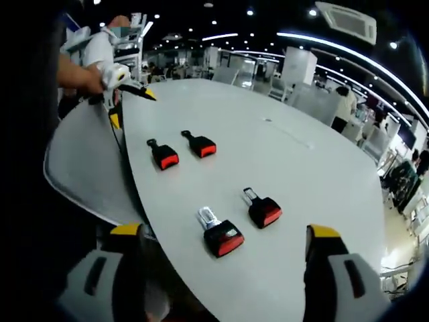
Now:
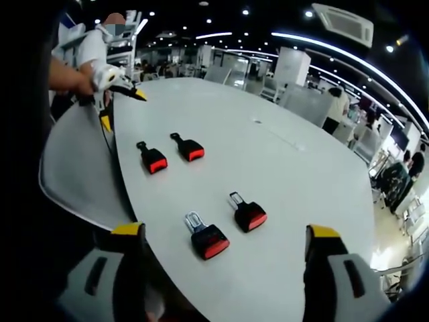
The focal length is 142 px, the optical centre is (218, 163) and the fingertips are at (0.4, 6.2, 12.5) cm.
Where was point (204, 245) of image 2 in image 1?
[218, 242]
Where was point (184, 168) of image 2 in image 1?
[196, 165]
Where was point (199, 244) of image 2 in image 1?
[212, 241]
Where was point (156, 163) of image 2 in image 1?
[167, 159]
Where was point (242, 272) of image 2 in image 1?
[257, 269]
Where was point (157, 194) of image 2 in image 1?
[169, 190]
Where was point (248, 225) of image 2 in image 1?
[263, 221]
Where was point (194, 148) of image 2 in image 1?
[205, 144]
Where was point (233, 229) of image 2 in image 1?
[248, 225]
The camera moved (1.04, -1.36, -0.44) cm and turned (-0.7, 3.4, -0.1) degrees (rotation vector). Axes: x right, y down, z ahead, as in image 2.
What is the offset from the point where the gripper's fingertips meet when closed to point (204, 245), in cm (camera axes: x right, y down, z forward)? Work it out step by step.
In image 1: (218, 242)
Lens distortion: too large to triangulate
Depth ≈ 18.8 cm
Right of the camera ≈ -2.1 cm
Down from the camera ≈ 12.5 cm
Offset = (right, down, depth) - fingertips = (-2.1, 12.5, 18.8) - (0.4, 6.2, 12.5) = (-2.5, 6.3, 6.3) cm
If I closed now, would that point be between the fingertips? no
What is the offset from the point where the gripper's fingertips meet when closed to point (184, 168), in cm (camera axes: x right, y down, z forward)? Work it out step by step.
In image 1: (196, 165)
Lens distortion: small
With the camera's turn undone = (196, 165) rotated by (0.7, -3.4, 0.1) degrees = (187, 163)
Shift in y = 163 - 168 = -5 px, too small to triangulate
Depth ≈ 34.2 cm
Right of the camera = (x - centre x) * depth / focal length = (184 - 218) * 34.2 / 142 = -8.2 cm
Down from the camera = (y - centre y) * depth / focal length = (168 - 163) * 34.2 / 142 = 1.2 cm
Offset = (right, down, depth) - fingertips = (-8.2, 1.2, 34.2) - (0.4, 6.2, 12.5) = (-8.6, -5.0, 21.7) cm
If I closed now, would that point be between the fingertips? no
